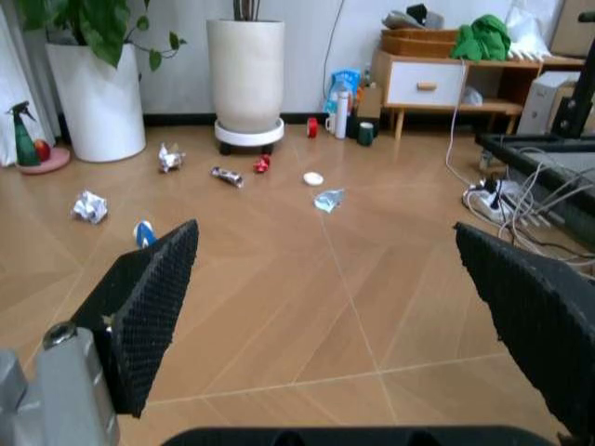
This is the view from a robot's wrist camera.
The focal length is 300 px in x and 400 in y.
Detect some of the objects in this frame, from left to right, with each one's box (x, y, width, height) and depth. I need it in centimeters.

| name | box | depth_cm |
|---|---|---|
| green spray bottle | [8, 101, 32, 65] | 136.3 |
| white plant pot | [46, 44, 100, 118] | 141.6 |
| crumpled silver foil | [71, 190, 37, 34] | 107.8 |
| blue and white object | [133, 220, 24, 28] | 98.1 |
| crumpled silver foil | [158, 142, 27, 31] | 144.1 |
| white plant pot | [207, 20, 77, 113] | 142.1 |
| crumpled silver foil | [211, 166, 33, 22] | 134.1 |
| white round object | [215, 118, 69, 29] | 156.4 |
| red crumpled wrapper | [254, 154, 17, 19] | 146.9 |
| white round object | [303, 172, 21, 14] | 142.3 |
| light blue wrapper | [314, 189, 30, 25] | 126.2 |
| blue and white object | [324, 69, 37, 45] | 193.5 |
| white bottle | [335, 90, 14, 49] | 185.9 |
| dark green mug | [358, 122, 16, 25] | 180.3 |
| white power strip | [463, 190, 50, 34] | 126.5 |

